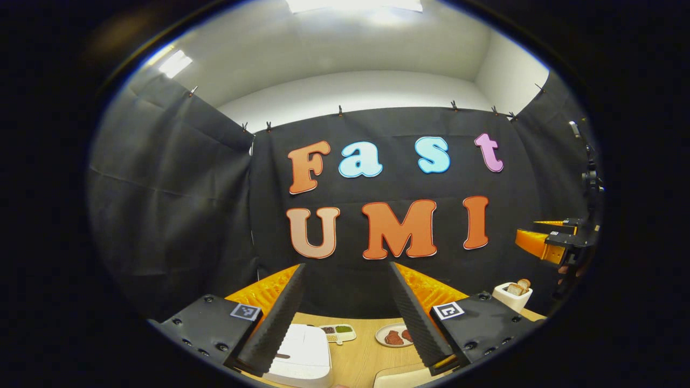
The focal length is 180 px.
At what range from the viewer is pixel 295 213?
3.227 ft

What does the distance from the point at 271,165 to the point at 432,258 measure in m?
1.189

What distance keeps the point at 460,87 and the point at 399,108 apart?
1114 mm

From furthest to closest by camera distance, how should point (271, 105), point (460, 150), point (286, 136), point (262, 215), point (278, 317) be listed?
point (271, 105), point (286, 136), point (262, 215), point (460, 150), point (278, 317)

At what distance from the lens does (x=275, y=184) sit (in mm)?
1078

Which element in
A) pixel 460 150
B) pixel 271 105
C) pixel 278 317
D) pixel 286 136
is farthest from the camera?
pixel 271 105

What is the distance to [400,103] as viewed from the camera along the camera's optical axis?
115.2cm

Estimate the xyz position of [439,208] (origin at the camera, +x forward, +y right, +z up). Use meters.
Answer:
(0.759, 0.477, -0.065)

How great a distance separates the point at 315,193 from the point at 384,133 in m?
0.572

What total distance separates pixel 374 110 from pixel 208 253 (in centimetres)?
138.8

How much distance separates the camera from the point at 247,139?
45.00 inches

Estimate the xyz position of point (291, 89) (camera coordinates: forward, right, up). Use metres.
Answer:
(1.421, -0.545, 1.282)

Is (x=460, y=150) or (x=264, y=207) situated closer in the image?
(x=460, y=150)

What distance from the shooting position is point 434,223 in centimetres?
75.0

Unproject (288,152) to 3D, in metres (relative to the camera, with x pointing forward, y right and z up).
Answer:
(1.108, -0.375, 0.347)

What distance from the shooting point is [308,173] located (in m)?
1.013

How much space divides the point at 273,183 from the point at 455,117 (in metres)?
1.320

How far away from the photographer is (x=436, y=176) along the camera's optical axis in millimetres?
797

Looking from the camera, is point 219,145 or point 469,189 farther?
point 219,145

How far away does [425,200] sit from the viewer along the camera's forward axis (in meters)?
0.787

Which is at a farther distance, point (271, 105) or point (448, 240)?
point (271, 105)

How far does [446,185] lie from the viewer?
0.773 metres

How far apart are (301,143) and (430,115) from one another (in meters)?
0.891
